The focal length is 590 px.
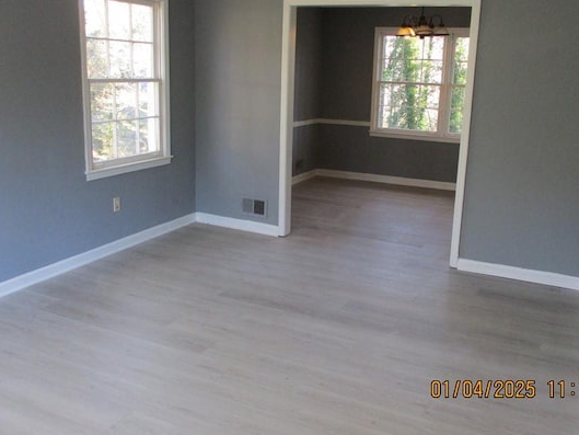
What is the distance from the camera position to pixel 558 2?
405 cm

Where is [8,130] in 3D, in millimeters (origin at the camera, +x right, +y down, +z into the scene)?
(-1809, -557, 3764)

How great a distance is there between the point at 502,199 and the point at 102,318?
302 centimetres

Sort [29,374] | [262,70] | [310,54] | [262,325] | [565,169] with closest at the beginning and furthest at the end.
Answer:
[29,374] → [262,325] → [565,169] → [262,70] → [310,54]

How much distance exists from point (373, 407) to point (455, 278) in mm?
1982

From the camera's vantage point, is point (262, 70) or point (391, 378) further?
point (262, 70)

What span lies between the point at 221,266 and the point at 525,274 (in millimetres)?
2355

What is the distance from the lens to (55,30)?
3.97 m

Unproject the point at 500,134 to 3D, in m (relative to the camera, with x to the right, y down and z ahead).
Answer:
(1.59, -0.63, 4.39)

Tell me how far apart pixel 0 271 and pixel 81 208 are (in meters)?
0.79

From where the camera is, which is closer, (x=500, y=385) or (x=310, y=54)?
(x=500, y=385)

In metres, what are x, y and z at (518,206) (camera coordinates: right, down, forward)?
(1.74, -0.08, 4.46)

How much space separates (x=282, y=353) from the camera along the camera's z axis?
328cm

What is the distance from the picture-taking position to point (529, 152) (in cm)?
433

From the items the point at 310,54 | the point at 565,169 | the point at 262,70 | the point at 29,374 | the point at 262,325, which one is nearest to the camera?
the point at 29,374

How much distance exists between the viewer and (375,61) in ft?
26.1

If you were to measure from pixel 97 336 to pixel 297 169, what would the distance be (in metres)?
4.97

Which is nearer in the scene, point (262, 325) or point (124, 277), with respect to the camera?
point (262, 325)

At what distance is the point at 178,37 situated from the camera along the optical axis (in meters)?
5.23

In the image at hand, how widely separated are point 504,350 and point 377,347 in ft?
2.39

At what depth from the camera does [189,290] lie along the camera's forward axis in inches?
161

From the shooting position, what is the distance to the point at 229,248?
5069 mm

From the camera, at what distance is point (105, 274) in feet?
14.3
